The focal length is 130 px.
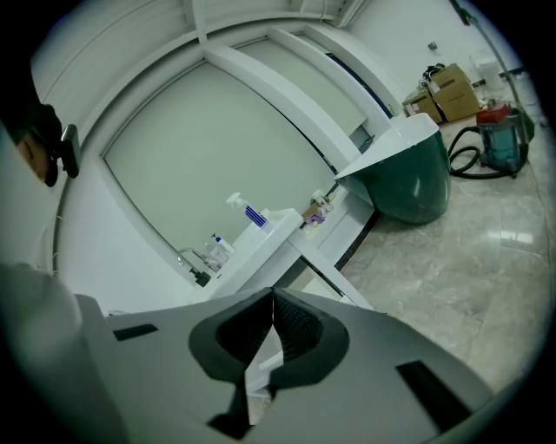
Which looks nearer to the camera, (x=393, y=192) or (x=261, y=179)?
(x=393, y=192)

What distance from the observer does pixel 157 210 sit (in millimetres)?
965

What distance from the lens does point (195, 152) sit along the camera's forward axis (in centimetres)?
100.7

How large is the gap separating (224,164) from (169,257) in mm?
909

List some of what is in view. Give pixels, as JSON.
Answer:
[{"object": "dark green tub", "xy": [408, 187]}]

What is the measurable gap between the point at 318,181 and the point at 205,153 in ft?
3.568

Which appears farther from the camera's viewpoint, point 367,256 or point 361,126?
point 361,126

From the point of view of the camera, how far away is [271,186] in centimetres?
114.0

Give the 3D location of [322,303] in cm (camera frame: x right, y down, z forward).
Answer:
(3.0, 5.3, 7.5)

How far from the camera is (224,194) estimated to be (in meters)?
1.076

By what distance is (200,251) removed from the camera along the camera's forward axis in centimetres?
105.2

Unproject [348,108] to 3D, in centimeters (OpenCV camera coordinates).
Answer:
(87.5, -137.6, 116.8)

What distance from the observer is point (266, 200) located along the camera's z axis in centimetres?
113.7

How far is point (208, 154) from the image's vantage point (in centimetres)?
103.2

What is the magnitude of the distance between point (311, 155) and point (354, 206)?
0.636 metres

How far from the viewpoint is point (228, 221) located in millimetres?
1089

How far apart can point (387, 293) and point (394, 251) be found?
0.354 metres

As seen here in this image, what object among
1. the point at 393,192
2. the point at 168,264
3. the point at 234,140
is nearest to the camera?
the point at 393,192
